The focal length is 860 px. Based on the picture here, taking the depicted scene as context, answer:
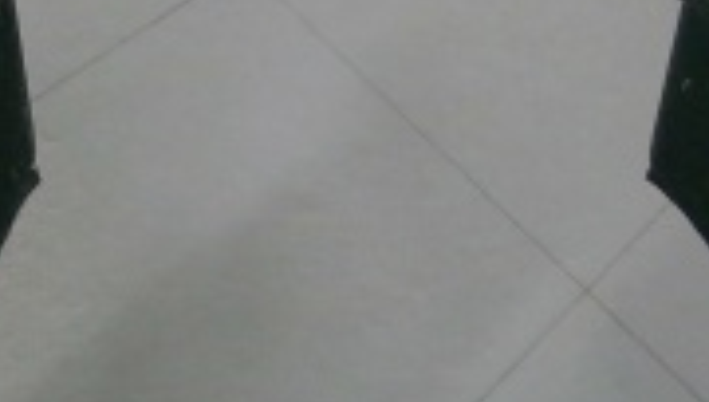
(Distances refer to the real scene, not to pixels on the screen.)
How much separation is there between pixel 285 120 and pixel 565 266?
2.19 inches

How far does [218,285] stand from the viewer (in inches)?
5.59

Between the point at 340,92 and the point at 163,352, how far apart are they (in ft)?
0.191

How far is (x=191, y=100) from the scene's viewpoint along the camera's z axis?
156mm

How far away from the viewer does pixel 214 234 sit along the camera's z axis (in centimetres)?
14.6

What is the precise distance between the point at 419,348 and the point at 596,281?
34mm

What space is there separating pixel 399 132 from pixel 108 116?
0.176 feet

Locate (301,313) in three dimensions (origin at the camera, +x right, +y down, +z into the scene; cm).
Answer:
(-0.9, 1.8, 14.2)

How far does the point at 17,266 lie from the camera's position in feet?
0.451

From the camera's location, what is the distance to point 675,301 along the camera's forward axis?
153mm

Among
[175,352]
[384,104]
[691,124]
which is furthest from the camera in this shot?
[384,104]

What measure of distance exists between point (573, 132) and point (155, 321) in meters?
0.085

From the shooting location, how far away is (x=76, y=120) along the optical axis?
5.92 inches

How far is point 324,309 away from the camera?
14.3 cm

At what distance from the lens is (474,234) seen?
0.503ft

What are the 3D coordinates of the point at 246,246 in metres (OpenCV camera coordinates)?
(-0.019, 0.007, 0.146)

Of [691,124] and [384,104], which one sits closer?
[691,124]

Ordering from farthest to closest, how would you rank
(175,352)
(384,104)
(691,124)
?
(384,104) → (175,352) → (691,124)

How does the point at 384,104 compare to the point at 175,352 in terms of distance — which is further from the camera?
the point at 384,104

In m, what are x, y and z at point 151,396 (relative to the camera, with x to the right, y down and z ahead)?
(-0.031, 0.030, 0.133)

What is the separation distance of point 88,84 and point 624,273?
10.1 cm

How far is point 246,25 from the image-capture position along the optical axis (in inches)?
6.48

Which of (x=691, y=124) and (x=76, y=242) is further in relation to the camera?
(x=76, y=242)
